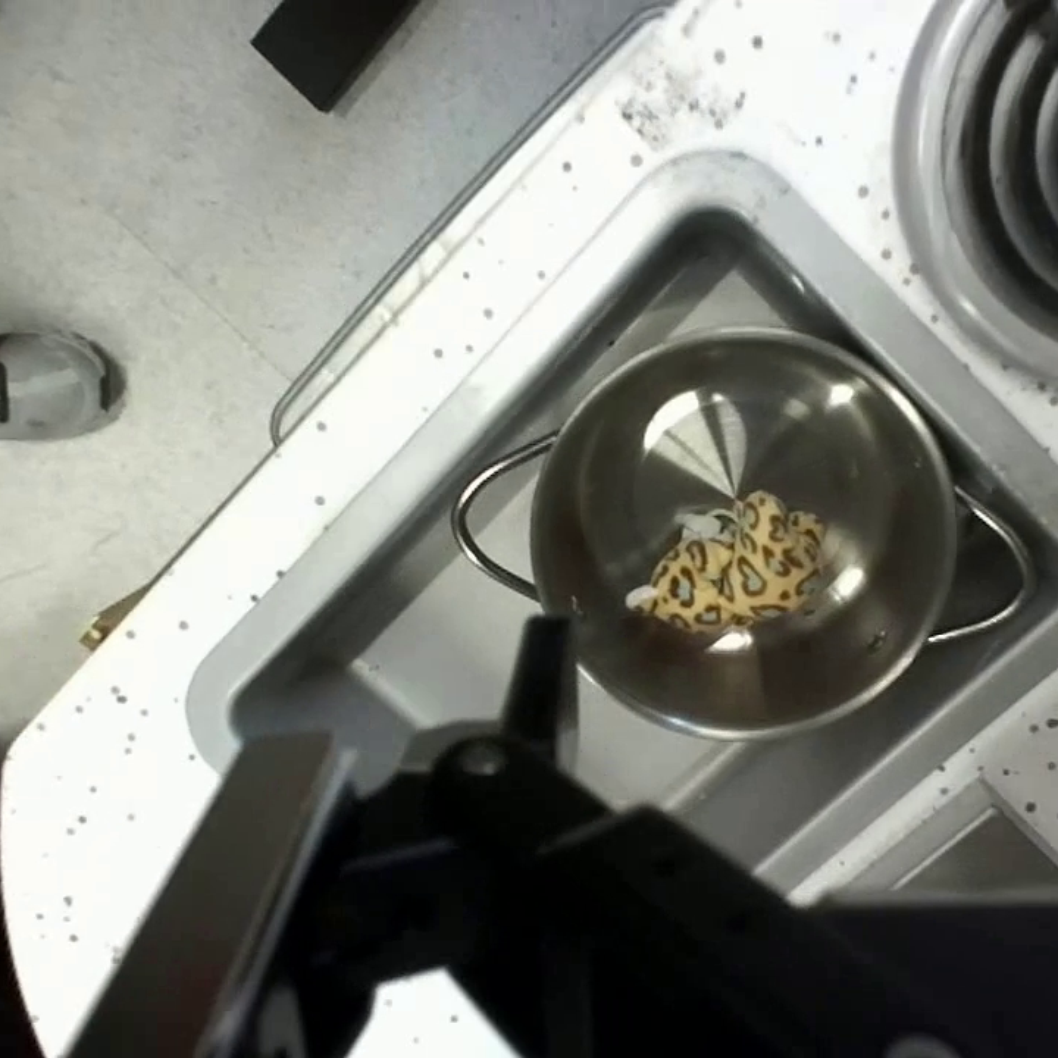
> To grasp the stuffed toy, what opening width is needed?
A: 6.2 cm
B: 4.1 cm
B: 4.1 cm
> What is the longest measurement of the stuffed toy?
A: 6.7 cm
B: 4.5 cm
A: 6.7 cm
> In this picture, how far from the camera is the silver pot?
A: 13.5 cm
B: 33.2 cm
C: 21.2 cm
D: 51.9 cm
B: 33.2 cm
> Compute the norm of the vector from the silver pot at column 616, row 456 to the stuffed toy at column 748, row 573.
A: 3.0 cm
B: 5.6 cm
B: 5.6 cm
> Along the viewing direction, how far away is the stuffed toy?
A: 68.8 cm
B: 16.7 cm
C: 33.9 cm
C: 33.9 cm
